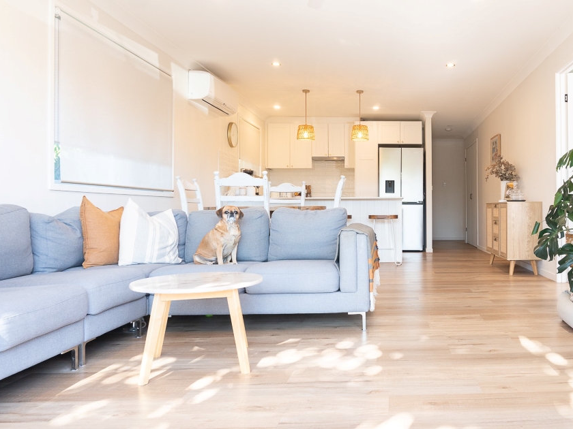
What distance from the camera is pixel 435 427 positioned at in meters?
1.49

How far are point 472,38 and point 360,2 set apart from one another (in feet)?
4.91

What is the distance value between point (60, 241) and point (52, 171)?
2.10ft

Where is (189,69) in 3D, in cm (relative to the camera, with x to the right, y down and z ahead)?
(-116, -173, 509)

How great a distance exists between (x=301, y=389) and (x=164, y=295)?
2.37 feet

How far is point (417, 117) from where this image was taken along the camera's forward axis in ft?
26.6

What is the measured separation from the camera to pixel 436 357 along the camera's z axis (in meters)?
2.20

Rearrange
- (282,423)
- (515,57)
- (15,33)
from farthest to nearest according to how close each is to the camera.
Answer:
(515,57) → (15,33) → (282,423)

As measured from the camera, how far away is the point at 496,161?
6634 mm

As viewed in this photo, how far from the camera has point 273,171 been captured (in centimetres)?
857

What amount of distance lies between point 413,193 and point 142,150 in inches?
209

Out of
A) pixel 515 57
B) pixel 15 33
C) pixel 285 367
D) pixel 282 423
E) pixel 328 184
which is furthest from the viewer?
pixel 328 184

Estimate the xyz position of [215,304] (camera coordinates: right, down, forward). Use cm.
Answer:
(-45, 57, 270)

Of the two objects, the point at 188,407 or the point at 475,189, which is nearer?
the point at 188,407

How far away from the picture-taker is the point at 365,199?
20.0ft

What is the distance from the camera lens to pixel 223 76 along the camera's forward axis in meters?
5.67

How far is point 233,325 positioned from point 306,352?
0.52 metres

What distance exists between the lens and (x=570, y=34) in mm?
4102

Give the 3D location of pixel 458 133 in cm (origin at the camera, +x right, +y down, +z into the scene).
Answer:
(388, -183, 987)

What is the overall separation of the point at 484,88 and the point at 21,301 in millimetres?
6381

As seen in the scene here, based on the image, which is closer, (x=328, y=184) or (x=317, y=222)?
(x=317, y=222)

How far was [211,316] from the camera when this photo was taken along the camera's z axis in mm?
3095

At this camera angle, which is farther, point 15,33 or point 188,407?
point 15,33
